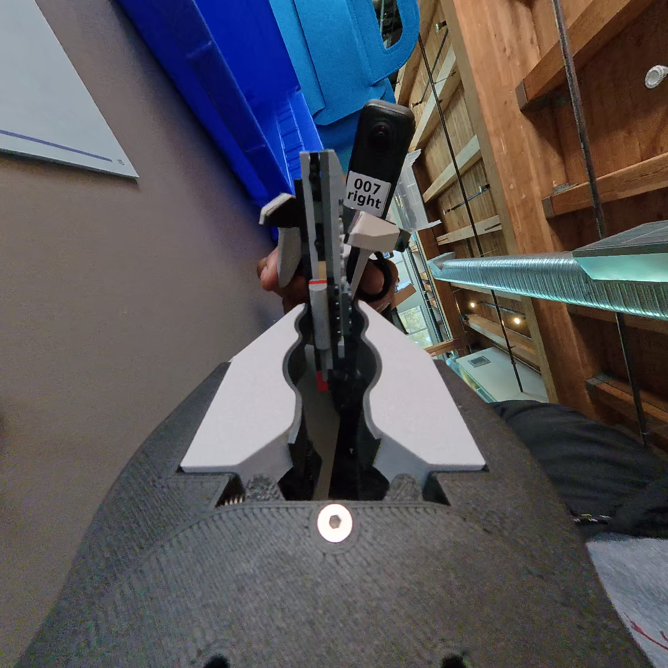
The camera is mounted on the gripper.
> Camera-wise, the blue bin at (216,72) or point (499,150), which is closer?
blue bin at (216,72)
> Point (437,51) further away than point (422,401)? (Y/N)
Y.
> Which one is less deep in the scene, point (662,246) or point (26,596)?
point (26,596)
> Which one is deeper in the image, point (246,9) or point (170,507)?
point (246,9)
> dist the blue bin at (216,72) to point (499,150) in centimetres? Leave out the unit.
412.2
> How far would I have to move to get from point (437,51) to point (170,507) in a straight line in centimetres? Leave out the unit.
657.5
